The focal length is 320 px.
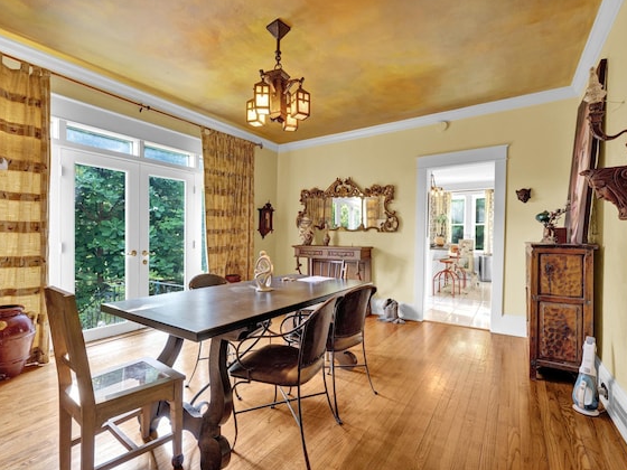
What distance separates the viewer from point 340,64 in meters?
3.05

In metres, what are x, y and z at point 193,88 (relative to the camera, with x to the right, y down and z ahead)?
(-1.34, -1.63, 3.62)

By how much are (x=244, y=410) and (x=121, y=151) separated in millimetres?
3120

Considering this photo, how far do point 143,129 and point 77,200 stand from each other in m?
1.10

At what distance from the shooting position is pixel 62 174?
323cm

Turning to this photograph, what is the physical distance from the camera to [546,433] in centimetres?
193

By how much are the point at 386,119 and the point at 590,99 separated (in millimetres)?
2660

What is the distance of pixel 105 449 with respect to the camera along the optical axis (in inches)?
69.9

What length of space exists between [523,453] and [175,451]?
185cm

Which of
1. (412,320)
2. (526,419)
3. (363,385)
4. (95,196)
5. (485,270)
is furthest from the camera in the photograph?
(485,270)

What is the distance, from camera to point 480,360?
307 cm

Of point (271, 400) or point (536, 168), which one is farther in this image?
point (536, 168)

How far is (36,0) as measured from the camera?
2264 millimetres

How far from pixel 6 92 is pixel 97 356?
2.42m

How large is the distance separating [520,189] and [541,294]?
1.65 meters

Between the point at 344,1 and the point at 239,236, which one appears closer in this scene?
the point at 344,1

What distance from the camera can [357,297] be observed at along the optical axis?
220 cm

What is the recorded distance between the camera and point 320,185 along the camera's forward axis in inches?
211

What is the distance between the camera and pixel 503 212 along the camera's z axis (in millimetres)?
3864

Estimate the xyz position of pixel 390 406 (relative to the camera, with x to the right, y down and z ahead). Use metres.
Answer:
(0.53, 1.19, 2.24)

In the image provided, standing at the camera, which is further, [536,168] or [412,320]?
[412,320]

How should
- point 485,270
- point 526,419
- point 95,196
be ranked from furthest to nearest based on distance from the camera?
point 485,270
point 95,196
point 526,419

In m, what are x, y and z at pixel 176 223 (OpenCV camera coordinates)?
(-1.81, -0.16, 4.30)
